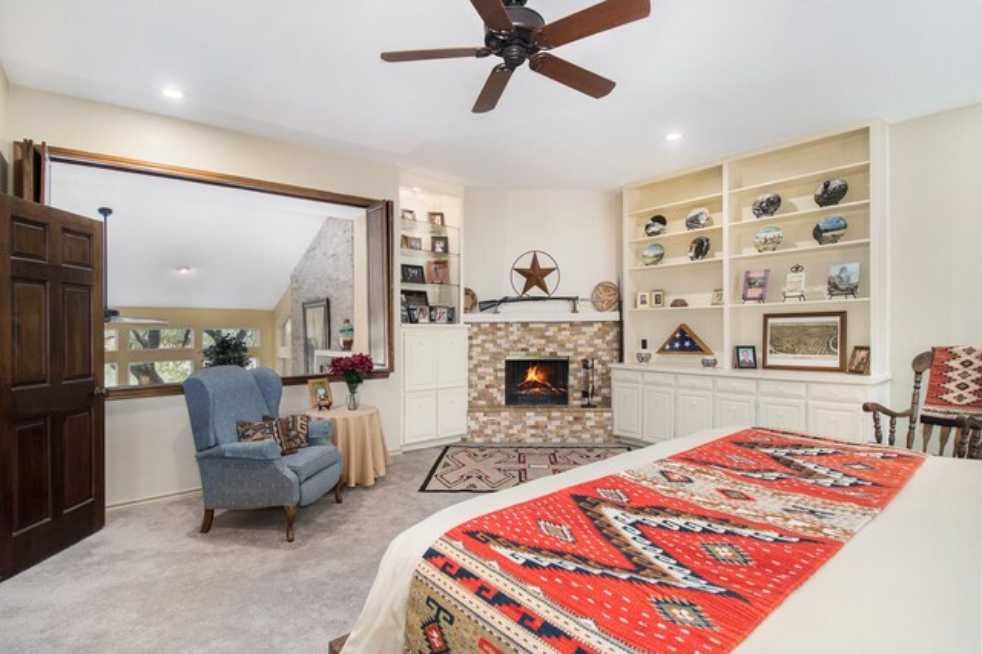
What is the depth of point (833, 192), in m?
3.94
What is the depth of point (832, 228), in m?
3.93
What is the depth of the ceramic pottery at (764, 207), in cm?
430.9
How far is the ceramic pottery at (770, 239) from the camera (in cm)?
429.7
